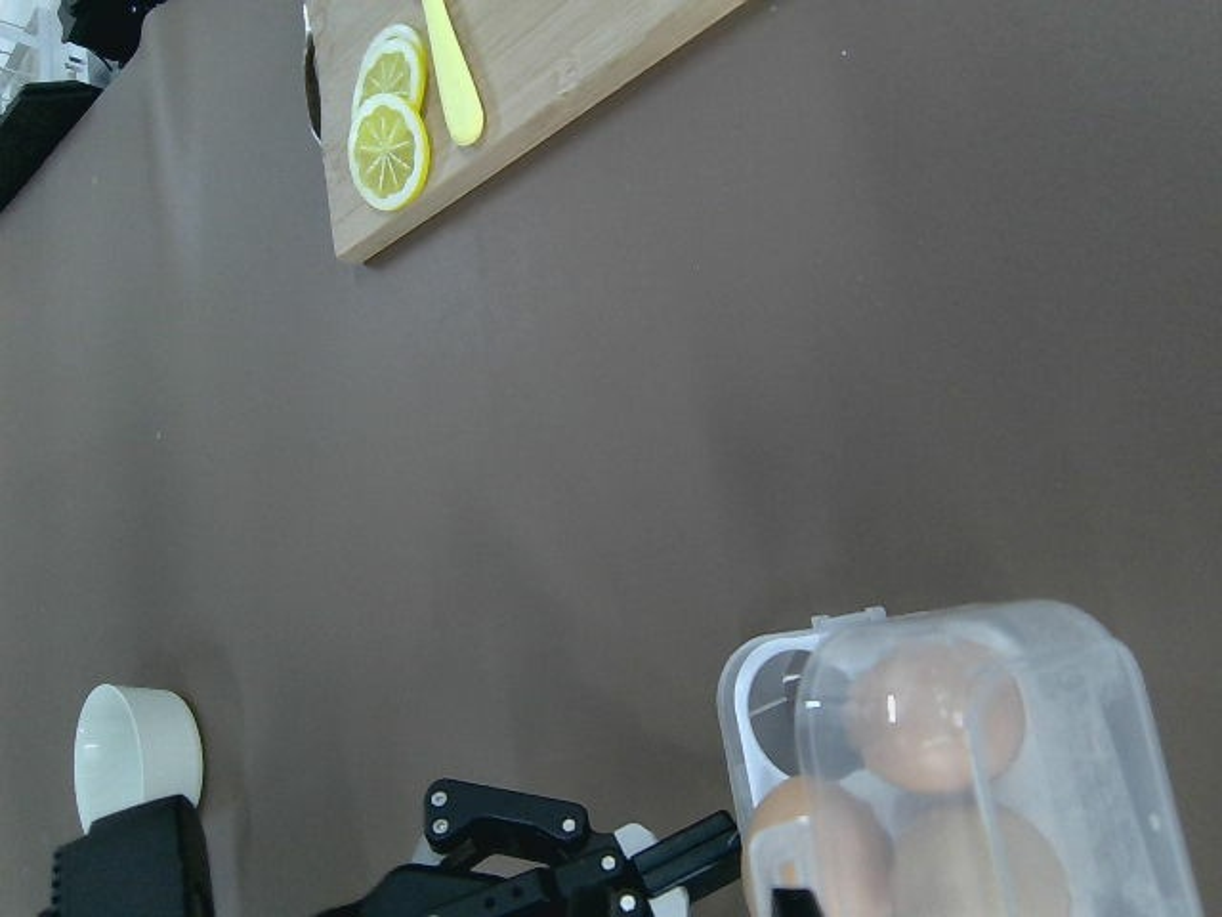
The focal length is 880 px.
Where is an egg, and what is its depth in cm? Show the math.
Pixel: (909, 715)
Edge pixels: (866, 761), (1007, 674)
Size in pixels = √((1007 - 866)² + (761 - 674)²) = 166 px
Real size ≈ 4.4 cm
Distance = focal length × real size / size in pixels = 880 × 4.4 / 166 = 23.3 cm
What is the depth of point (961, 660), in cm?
23.5
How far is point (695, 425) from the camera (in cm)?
35.5
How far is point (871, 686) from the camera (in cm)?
24.6
